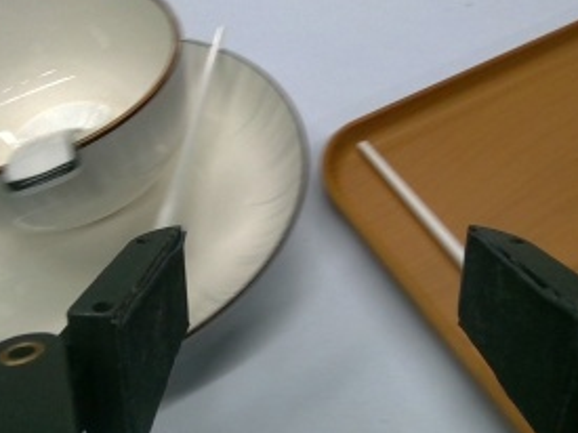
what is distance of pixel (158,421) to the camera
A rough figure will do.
0.16 meters

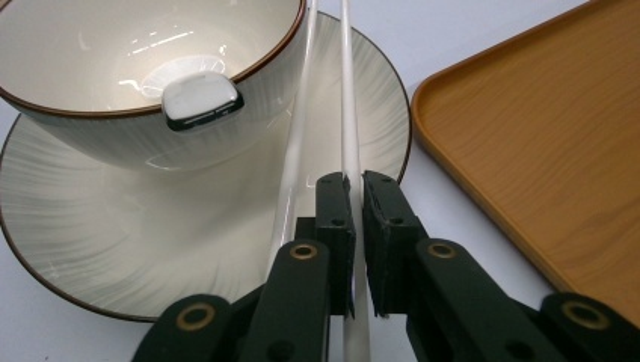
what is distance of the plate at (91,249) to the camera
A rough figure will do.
0.13 meters

